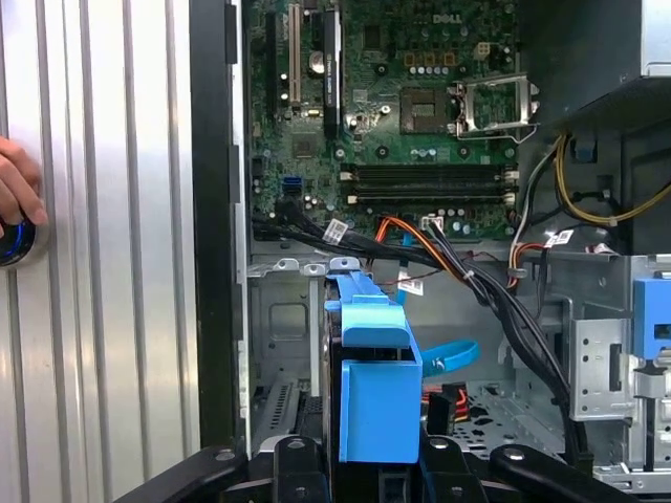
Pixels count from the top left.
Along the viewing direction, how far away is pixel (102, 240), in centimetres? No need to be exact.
~40 centimeters

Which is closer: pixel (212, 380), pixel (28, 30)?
Pixel (212, 380)

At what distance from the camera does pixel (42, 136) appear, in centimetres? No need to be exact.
~39 centimeters

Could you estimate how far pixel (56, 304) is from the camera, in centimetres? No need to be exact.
~40 centimeters

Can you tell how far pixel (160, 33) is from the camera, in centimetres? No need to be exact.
~39 centimeters

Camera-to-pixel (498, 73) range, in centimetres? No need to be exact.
~38 centimeters

